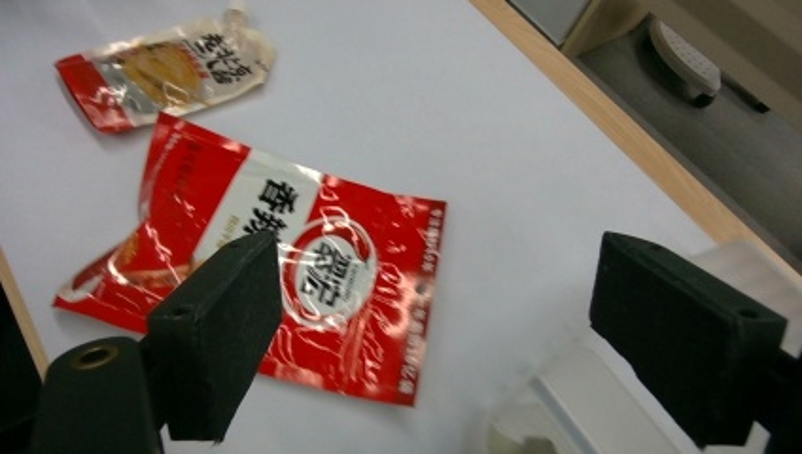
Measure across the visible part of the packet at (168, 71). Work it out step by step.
Real size ≈ 15.8 cm
Endpoints: (76, 101), (265, 41)
Size in the image = √((265 − 76)² + (101 − 41)²) = 198 px
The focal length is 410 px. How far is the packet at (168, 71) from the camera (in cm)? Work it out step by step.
Depth = focal length × real size / size in the image = 410 × 15.8 / 198 = 32.7 cm
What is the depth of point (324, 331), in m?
0.264
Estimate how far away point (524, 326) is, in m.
0.305
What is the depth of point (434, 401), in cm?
26.3
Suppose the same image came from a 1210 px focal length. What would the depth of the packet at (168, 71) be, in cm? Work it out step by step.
Depth = focal length × real size / size in the image = 1210 × 15.8 / 198 = 96.6 cm
